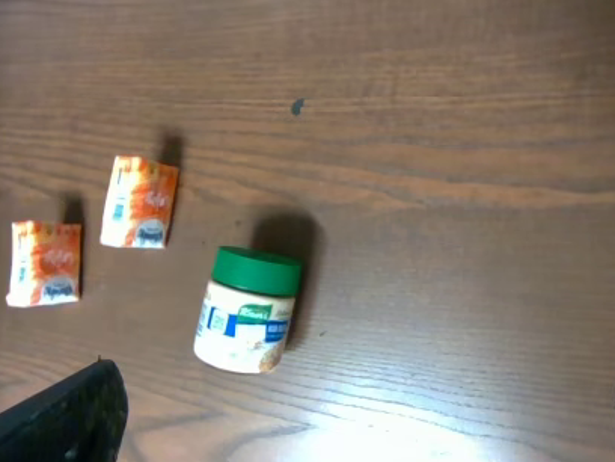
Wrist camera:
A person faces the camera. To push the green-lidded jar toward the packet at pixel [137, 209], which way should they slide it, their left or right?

right

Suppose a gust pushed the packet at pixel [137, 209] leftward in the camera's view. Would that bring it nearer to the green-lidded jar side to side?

no

